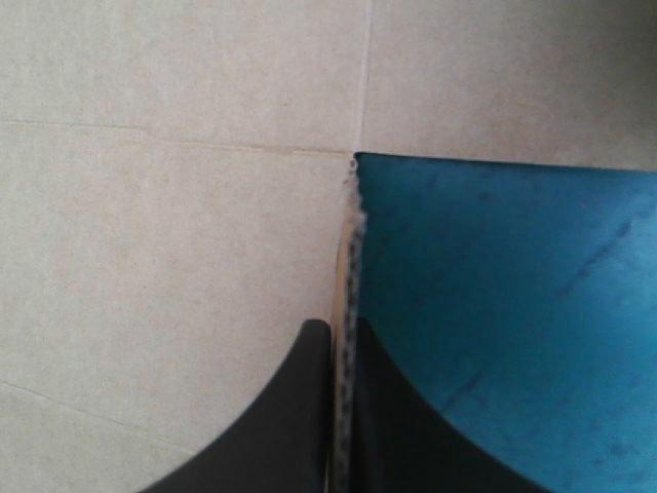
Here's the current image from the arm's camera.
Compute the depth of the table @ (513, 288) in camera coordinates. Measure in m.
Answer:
0.130 metres
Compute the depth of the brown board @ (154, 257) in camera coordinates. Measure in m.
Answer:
0.174 metres
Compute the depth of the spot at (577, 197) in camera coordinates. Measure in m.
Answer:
0.123 metres
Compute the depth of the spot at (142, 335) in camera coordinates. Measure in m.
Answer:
0.178 metres
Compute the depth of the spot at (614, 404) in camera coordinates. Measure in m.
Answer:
0.124 metres
